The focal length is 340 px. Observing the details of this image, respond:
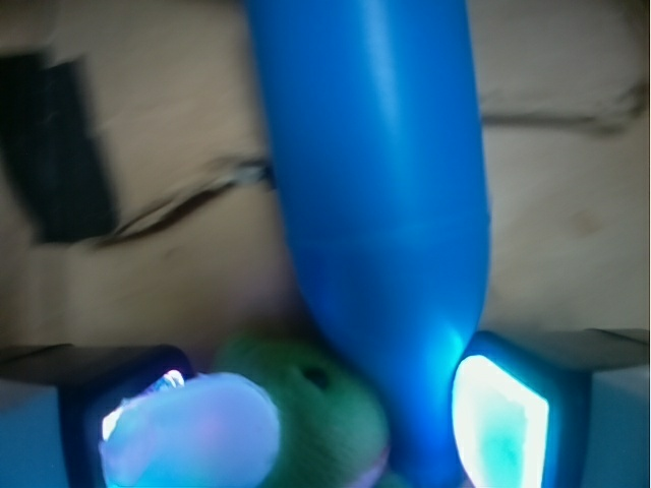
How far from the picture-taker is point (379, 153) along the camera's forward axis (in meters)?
0.062

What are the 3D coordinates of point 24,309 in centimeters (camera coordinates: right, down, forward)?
(-7.9, 1.7, 8.7)

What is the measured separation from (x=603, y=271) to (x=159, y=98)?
0.124 metres

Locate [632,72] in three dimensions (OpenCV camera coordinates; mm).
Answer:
(88, -48, 78)

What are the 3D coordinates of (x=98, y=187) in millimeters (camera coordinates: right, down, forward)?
(-56, -16, 86)

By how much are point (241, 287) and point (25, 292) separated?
6.1cm

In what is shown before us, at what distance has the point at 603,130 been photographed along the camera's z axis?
80mm

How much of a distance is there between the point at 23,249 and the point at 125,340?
1.51 inches

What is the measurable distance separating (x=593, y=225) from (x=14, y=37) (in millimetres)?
172

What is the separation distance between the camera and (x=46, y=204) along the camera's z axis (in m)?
0.086

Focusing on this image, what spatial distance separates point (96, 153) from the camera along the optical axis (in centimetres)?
8.6

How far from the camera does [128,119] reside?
0.281 feet

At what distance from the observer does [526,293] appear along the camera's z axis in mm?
82

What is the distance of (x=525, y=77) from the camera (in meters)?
0.081

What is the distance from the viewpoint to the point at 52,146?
86 millimetres

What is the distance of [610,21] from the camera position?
0.255 ft

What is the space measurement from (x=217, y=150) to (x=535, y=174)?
0.267 feet

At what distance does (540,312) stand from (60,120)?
0.137m
